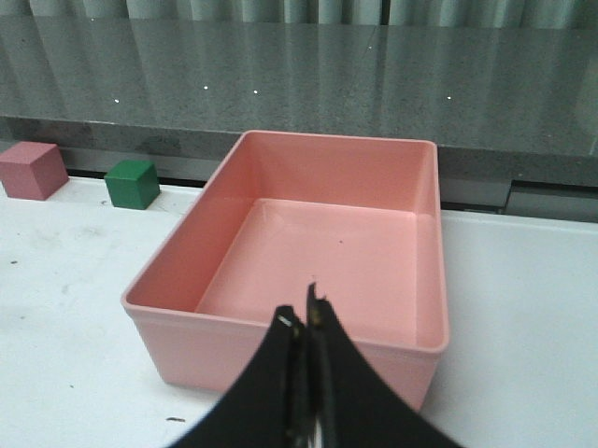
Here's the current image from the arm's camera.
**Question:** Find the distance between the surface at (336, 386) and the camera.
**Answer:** ~7.7 centimeters

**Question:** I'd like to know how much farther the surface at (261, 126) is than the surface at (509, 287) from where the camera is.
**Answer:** ~13.2 centimeters

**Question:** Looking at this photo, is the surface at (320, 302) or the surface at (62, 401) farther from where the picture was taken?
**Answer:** The surface at (62, 401)

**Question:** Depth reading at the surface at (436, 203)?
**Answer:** ~44.2 centimeters

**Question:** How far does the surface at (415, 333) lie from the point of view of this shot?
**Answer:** ~43.6 centimeters

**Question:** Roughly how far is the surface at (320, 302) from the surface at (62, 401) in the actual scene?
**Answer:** ~37.0 centimeters

